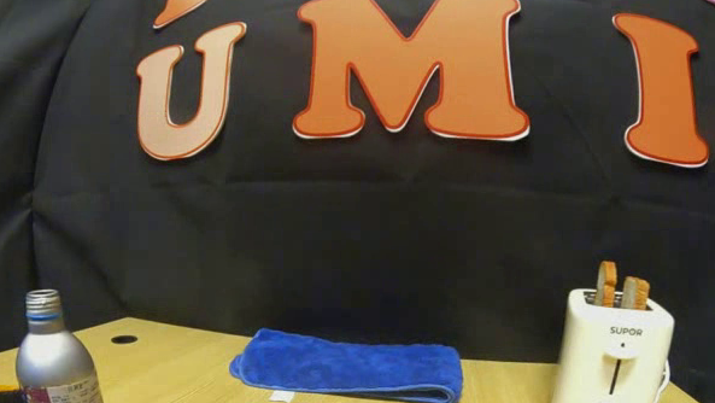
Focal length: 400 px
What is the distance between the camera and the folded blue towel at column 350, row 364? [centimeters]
Roughly 52.1cm
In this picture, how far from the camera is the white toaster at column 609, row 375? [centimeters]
Roughly 30.0cm
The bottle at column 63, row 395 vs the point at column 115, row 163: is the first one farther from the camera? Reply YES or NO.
NO
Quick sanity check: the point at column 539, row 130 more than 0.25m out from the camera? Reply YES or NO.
YES
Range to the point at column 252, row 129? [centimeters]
Roughly 65.0cm
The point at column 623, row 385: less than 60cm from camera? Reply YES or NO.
YES
